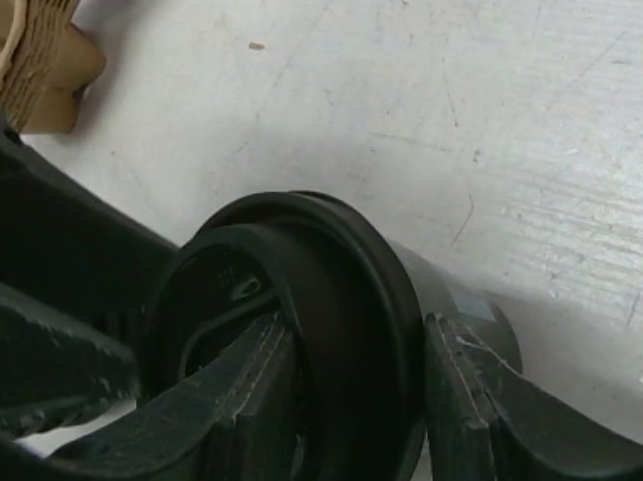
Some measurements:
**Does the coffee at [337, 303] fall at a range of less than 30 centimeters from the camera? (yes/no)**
yes

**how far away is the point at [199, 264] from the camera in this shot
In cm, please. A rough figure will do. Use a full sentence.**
Relative to the camera, the point at [199, 264] sits at a depth of 17 centimeters.

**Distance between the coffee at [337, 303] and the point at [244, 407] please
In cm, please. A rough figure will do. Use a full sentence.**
In the real scene, the coffee at [337, 303] and the point at [244, 407] are separated by 5 centimeters, point to point.

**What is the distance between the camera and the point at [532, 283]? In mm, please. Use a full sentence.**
The point at [532, 283] appears at a camera distance of 224 millimeters.

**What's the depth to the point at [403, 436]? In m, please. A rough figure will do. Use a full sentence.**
Looking through the camera, the point at [403, 436] is about 0.14 meters away.

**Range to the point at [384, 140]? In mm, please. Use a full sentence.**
The camera is separated from the point at [384, 140] by 276 millimeters.

